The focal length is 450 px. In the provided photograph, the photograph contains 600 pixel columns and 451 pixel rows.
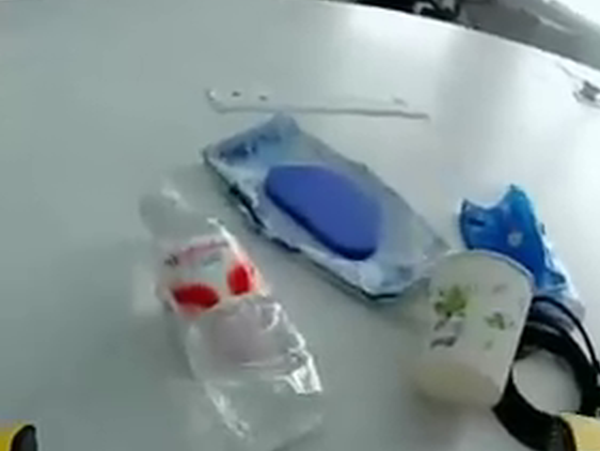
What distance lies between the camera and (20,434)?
0.088 meters

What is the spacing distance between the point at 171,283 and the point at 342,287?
132 millimetres

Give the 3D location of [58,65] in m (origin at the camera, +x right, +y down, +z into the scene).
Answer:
(-0.310, -0.211, 0.500)

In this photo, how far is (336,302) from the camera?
0.307 meters

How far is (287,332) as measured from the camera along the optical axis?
0.218 metres

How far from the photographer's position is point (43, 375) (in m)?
0.215

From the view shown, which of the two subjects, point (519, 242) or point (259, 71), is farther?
point (259, 71)

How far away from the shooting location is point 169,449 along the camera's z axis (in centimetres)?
20.5

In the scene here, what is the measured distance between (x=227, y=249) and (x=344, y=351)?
101 millimetres

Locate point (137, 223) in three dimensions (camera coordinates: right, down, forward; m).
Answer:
(-0.120, -0.002, 0.321)

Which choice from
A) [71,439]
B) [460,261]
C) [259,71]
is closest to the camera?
[71,439]

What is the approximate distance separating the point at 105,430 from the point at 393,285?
205mm

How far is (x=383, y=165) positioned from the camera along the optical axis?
46.0 cm

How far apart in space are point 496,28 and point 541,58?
1391 mm

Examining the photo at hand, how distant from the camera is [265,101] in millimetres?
515

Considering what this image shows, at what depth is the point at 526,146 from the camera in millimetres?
611

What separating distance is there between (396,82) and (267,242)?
438 mm

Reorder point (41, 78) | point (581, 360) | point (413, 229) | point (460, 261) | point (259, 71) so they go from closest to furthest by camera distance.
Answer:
1. point (460, 261)
2. point (581, 360)
3. point (413, 229)
4. point (41, 78)
5. point (259, 71)

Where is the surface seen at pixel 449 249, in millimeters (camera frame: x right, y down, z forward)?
(122, 19, 355)

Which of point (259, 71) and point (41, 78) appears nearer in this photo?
point (41, 78)

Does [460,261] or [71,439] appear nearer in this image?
[71,439]

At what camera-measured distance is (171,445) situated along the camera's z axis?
8.14 inches

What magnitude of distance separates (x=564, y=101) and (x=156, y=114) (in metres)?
0.909
